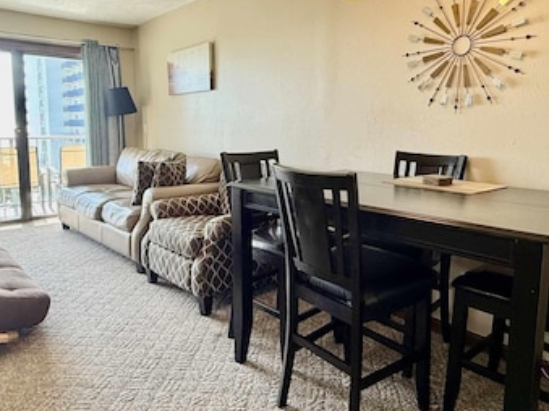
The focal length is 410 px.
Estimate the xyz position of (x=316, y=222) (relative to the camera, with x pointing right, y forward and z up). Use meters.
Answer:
(0.15, 1.42, -0.05)

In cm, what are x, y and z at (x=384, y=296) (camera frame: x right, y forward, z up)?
(40, 148, -32)

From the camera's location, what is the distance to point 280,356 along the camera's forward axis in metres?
2.14

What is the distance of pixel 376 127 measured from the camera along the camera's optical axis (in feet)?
8.58

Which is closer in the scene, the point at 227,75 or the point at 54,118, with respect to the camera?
the point at 227,75

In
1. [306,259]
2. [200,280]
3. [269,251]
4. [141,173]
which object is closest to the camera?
[306,259]

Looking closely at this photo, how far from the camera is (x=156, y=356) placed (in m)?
2.18

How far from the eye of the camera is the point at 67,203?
4596 millimetres

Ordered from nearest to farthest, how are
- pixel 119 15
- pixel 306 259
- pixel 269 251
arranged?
pixel 306 259 < pixel 269 251 < pixel 119 15

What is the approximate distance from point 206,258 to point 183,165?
1334mm

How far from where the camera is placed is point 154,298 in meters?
2.90

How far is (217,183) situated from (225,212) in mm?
489

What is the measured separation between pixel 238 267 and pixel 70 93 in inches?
179

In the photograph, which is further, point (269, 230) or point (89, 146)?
point (89, 146)

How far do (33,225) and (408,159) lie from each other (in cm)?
459

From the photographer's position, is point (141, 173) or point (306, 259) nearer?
point (306, 259)

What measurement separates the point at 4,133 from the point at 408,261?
5.21 m

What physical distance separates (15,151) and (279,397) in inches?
189

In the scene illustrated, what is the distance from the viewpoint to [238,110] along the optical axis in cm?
381

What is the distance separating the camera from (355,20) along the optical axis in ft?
8.63

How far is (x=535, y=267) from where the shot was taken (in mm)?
1055

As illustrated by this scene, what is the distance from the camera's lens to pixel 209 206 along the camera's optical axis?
328 cm

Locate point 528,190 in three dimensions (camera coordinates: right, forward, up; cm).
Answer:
(120, 186, 8)
